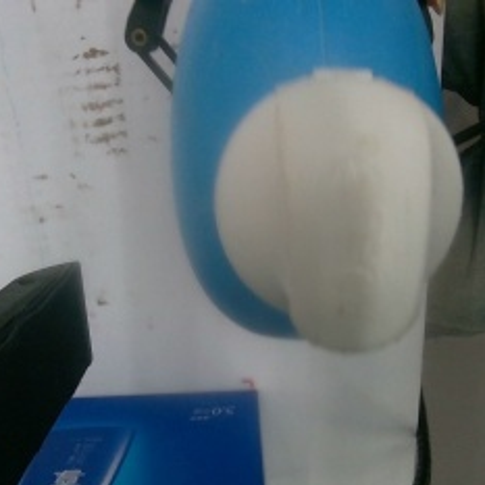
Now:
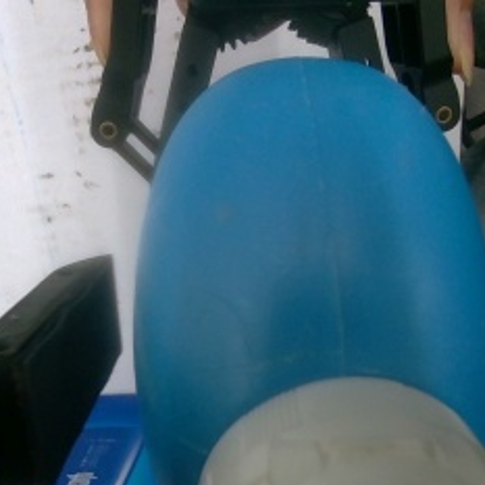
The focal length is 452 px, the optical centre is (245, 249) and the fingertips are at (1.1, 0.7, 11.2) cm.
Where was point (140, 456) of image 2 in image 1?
[128, 454]
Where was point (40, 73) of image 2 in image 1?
[39, 78]
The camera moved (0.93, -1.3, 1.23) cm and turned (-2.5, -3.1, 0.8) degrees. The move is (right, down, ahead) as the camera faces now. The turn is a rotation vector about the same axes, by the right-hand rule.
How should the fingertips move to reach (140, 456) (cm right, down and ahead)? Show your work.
Match in image 1: (128, 454)
Lens distortion: small
Without the rotation = (128, 454) rotated by (2.5, 3.1, -0.8) degrees = (158, 430)
Shift in y = 430 - 456 = -26 px
Pixels from centre = 430 - 249 = 181 px
Depth = (focal length × move down - pixels from centre × move ahead) / shift = (452 × (-1.3) - 181 × 1.23) / (-26) = (-587.6 - 222.63) / (-26) = -810.23 / (-26) = 31.2 cm
Right of the camera = (x - centre x) × depth / focal length = (140 - 245) × 31.2 / 452 = -7.2 cm
Down from the camera = (y - centre y) × depth / focal length = (456 - 249) × 31.2 / 452 = 14.3 cm
From the fingertips = (right, down, depth) - fingertips = (-7.2, 14.3, 31.2) - (1.1, 0.7, 11.2) = (-8.3, 13.6, 20.0) cm
If I closed now, would that point be between the fingertips? no
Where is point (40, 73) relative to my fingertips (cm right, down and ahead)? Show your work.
Match in image 1: (39, 78)
Lens distortion: small
Without the rotation = (39, 78) rotated by (2.5, 3.1, -0.8) degrees = (62, 62)
Shift in x = 62 - 40 = 22 px
Pixels from centre = 62 - 245 = -183 px
Depth = (focal length × move right - pixels from centre × move ahead) / shift = (452 × 0.93 - (-183) × 1.23) / 22 = (420.36 - (-225.09)) / 22 = 645.45 / 22 = 29.3 cm
Right of the camera = (x - centre x) × depth / focal length = (40 - 245) × 29.3 / 452 = -13.3 cm
Down from the camera = (y - centre y) × depth / focal length = (73 - 249) × 29.3 / 452 = -11.4 cm
From the fingertips = (right, down, depth) - fingertips = (-13.3, -11.4, 29.3) - (1.1, 0.7, 11.2) = (-14.4, -12.1, 18.1) cm
If I closed now, would that point be between the fingertips? no
